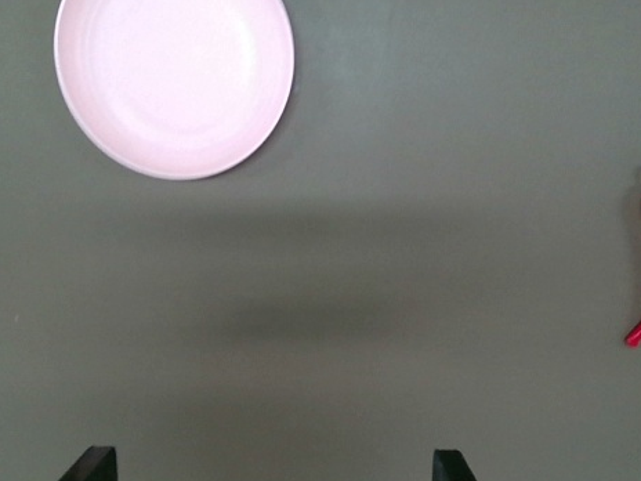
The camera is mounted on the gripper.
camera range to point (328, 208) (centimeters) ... 49
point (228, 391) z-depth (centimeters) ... 53
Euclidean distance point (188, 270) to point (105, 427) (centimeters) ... 19
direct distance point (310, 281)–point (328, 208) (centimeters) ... 7
